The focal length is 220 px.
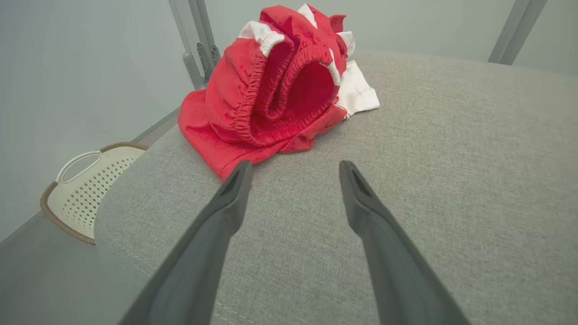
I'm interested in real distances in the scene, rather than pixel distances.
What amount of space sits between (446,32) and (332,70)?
65.6 cm

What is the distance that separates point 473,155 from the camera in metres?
0.198

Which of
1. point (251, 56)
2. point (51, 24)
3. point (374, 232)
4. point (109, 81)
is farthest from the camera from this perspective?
point (109, 81)

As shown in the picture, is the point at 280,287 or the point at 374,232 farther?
the point at 280,287

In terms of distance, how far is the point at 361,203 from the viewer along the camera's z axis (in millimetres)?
79

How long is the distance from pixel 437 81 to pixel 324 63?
217 millimetres

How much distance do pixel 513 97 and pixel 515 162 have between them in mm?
128

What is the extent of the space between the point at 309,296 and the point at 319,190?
8.0 centimetres

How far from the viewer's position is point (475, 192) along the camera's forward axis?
17.4 centimetres

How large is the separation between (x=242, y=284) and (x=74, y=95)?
28.10 inches

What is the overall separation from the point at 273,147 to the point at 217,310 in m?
0.138

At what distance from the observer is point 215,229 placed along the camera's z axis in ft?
0.229

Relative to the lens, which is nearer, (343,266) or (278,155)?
(343,266)

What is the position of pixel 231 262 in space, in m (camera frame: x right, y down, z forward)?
(-0.043, 0.082, 0.165)

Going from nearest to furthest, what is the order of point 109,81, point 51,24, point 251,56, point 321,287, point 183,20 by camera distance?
point 321,287
point 251,56
point 51,24
point 109,81
point 183,20

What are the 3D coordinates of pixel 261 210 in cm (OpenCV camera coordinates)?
(-2.3, 4.7, 18.5)

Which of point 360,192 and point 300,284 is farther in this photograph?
point 300,284

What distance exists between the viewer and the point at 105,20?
1.923 feet

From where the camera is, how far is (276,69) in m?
0.198

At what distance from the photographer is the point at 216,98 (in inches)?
8.91

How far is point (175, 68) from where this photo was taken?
81.8 centimetres

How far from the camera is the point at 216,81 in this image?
0.777ft

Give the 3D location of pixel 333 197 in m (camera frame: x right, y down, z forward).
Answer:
(0.038, 0.036, 0.185)
